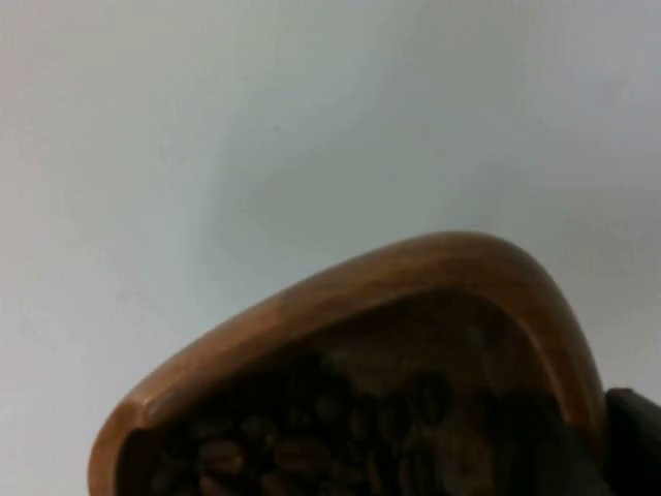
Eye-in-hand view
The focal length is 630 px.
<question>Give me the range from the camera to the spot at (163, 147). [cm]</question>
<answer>22.8 cm.</answer>
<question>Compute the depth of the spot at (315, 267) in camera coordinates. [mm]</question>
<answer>226 mm.</answer>
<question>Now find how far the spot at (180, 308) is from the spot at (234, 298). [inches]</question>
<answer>0.8 in.</answer>
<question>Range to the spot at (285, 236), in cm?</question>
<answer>22.6 cm.</answer>
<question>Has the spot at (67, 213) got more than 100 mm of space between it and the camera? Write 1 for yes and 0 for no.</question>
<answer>1</answer>
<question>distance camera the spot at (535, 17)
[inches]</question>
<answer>8.6 in.</answer>
